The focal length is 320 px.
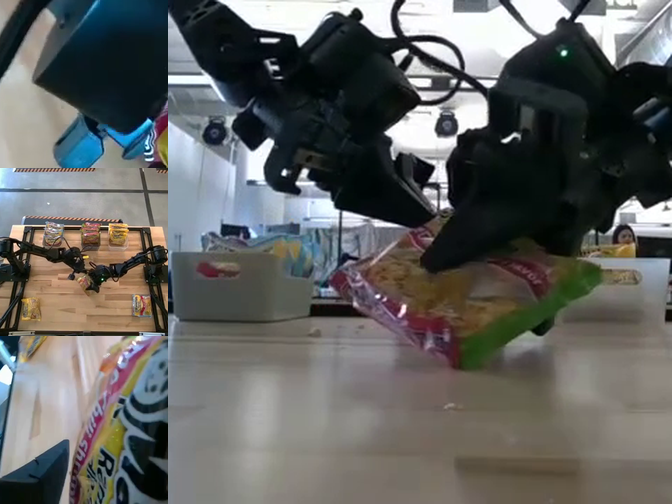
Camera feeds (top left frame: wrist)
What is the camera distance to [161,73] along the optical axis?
8.7cm

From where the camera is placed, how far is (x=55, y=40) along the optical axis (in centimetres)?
9.4

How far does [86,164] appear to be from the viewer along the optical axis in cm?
15.6

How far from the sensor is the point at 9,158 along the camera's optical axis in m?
0.224

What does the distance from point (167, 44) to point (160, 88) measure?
0.014 meters

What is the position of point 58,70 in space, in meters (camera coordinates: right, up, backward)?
(-0.006, 0.003, -0.087)

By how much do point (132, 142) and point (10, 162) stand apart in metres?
0.110

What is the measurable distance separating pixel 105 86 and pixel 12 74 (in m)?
0.200

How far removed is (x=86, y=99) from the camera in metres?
0.092

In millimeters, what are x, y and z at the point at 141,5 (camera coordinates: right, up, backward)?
(14, 19, -77)

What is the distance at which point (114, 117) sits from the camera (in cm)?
9.5

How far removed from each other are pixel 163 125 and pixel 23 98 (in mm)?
158

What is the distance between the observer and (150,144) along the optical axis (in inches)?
4.97

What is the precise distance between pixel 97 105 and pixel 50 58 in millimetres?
19

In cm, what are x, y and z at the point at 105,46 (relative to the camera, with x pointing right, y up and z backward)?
(0.6, 0.9, -8.2)

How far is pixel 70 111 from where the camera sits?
240mm

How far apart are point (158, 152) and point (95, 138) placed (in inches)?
1.60

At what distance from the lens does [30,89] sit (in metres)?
0.262
